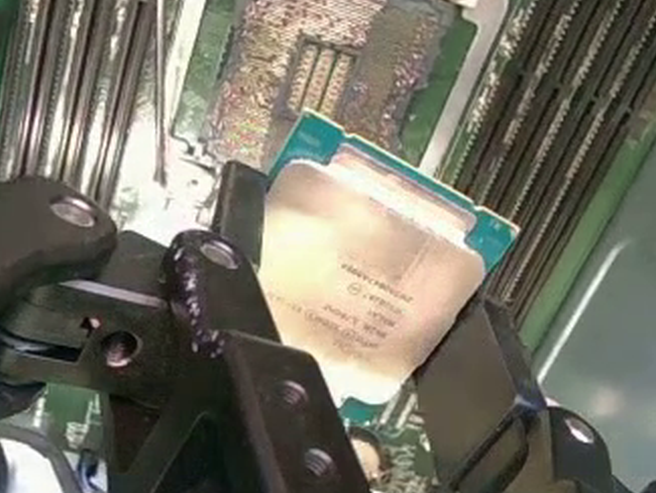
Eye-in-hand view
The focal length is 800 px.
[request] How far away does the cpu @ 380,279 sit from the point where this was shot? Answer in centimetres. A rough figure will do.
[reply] Somewhere near 14 centimetres.
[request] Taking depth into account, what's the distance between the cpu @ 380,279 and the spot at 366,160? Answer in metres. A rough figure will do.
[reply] roughly 0.02 metres
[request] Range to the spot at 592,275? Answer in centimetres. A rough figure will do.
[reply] 23 centimetres, roughly.
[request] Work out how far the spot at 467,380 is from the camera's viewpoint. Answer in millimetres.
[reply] About 140 millimetres from the camera.
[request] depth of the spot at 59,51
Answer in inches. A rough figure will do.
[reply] Around 8 inches.
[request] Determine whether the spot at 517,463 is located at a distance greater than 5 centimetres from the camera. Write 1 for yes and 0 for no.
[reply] 1
